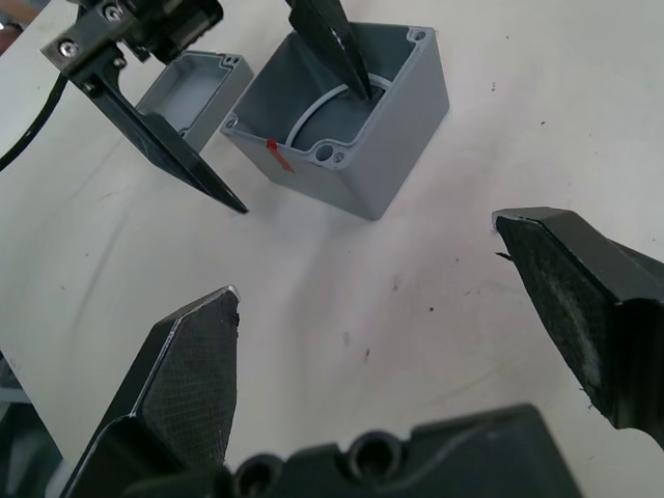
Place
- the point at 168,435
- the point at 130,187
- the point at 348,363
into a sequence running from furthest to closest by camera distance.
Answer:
the point at 130,187
the point at 348,363
the point at 168,435

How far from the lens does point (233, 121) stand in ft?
0.582

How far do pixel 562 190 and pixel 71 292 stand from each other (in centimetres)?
24.7

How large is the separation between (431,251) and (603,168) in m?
0.076

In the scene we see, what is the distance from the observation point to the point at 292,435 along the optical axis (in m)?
0.144

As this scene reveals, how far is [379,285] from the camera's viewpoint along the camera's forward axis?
16.4cm

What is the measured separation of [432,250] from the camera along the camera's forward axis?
165 millimetres

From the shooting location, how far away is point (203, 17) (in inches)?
7.42

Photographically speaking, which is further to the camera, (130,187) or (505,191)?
(130,187)

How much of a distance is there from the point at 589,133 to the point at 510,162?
1.35 inches

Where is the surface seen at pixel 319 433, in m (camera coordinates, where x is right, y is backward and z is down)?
(-0.005, -0.142, 0.066)

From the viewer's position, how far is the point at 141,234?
0.218 meters

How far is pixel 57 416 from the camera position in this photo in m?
0.183

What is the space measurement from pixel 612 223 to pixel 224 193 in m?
0.159

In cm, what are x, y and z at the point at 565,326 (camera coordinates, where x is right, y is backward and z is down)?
(4.5, -7.7, 1.5)

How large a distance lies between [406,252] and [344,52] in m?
0.090

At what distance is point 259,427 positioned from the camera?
147mm

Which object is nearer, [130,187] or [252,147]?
[252,147]

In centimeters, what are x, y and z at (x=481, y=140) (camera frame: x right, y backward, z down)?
(6.7, -18.3, -4.8)

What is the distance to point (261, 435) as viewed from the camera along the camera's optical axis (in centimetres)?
14.6

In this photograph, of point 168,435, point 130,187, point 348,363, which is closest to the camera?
point 168,435

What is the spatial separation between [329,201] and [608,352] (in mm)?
133
